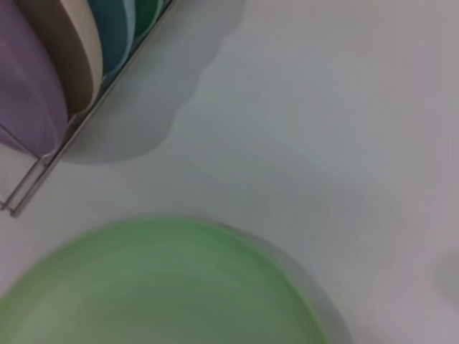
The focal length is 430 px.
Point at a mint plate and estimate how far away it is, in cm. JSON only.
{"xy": [158, 287], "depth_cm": 24.2}
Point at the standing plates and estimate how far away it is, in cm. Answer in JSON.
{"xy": [64, 56], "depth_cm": 22.9}
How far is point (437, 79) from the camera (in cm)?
28.5
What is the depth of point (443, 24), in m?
0.306
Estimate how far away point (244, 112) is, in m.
0.295
